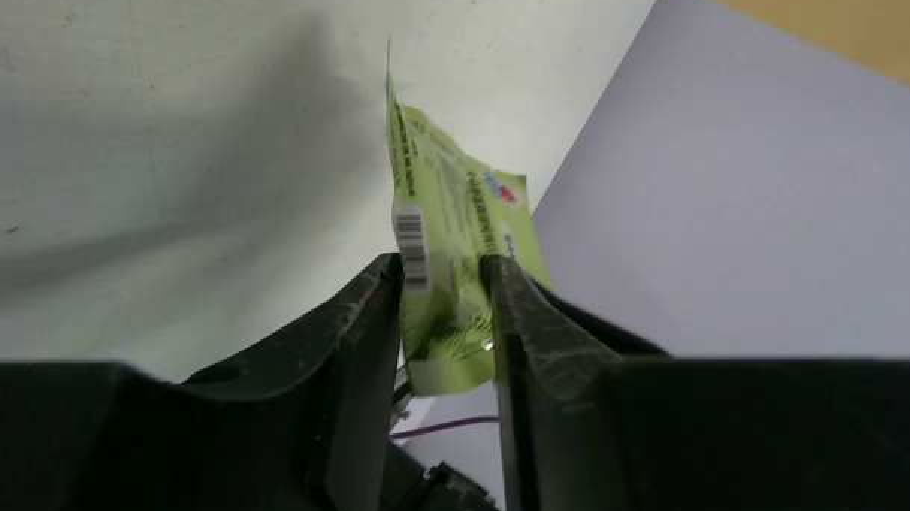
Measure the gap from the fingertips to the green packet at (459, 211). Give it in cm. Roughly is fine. 2 cm.
